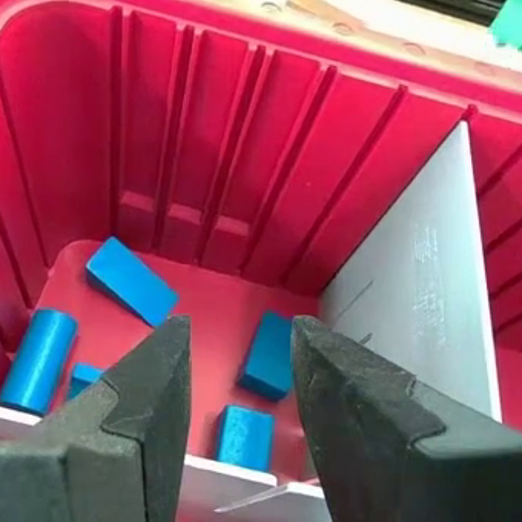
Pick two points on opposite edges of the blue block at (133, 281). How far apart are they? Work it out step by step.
Physical size ≈ 3.2 cm
Edges: (117, 300), (146, 266)
Size in pixels = √((146 − 117)² + (300 − 266)²) = 45 px
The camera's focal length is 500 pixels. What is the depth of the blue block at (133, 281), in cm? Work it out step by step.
Distance from the camera = focal length × physical size ÷ size in pixels = 500 × 3.2 ÷ 45 = 35.6 cm
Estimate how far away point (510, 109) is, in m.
0.218
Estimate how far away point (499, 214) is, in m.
0.264
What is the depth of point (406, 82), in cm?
21.7
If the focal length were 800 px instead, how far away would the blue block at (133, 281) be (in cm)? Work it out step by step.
Distance from the camera = focal length × physical size ÷ size in pixels = 800 × 3.2 ÷ 45 = 56.9 cm
